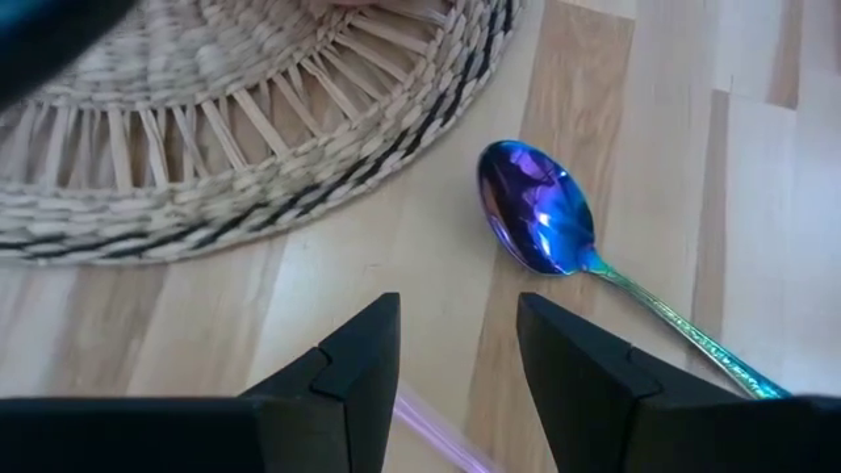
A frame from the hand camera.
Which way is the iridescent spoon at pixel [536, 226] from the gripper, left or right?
My answer: right.

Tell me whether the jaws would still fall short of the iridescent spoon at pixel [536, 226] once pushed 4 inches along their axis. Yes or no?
no

